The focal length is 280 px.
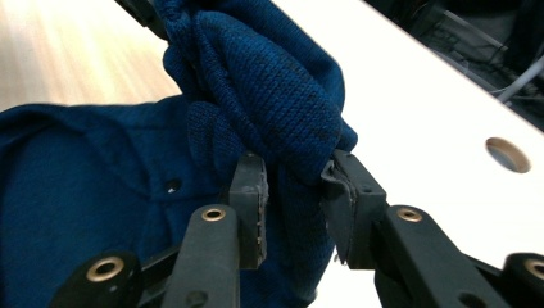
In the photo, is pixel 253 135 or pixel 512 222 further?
pixel 512 222

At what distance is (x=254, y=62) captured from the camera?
96mm

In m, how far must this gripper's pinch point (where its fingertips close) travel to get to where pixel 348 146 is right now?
0.031

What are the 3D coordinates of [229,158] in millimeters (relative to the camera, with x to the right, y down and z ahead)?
(-19, 2, 125)

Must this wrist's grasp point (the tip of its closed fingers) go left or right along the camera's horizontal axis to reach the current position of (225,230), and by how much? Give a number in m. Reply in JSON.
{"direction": "left", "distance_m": 0.020}

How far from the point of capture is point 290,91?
3.68 inches

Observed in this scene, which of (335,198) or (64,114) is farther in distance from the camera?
(64,114)

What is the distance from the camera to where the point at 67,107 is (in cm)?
22.7

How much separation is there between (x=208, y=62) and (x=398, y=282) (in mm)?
104

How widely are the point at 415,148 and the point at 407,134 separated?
0.019m

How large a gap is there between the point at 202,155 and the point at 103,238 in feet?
0.327

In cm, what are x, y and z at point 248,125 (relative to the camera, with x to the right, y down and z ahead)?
(-0.9, -1.1, 10.7)

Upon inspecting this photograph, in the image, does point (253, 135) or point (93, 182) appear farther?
point (93, 182)

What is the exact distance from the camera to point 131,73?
28.6cm

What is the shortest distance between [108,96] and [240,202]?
24.6cm

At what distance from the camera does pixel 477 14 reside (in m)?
1.618

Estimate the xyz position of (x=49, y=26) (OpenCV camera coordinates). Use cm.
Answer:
(-24.7, -14.2, 30.8)

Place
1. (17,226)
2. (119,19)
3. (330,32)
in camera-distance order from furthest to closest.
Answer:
(330,32)
(119,19)
(17,226)

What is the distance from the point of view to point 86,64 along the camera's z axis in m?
0.283

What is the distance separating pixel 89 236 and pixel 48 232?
0.087 ft

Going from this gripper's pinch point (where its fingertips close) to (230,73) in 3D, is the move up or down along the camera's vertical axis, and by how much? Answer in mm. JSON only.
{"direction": "up", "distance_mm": 38}

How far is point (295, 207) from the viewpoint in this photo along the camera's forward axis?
0.365 ft

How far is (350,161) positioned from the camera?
0.312ft

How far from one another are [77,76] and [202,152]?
0.678 ft

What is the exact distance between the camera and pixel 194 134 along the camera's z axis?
0.484ft

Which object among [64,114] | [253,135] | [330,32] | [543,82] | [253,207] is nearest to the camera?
[253,207]

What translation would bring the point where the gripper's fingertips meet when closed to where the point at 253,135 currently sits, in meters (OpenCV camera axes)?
(-0.016, -0.014, -0.005)
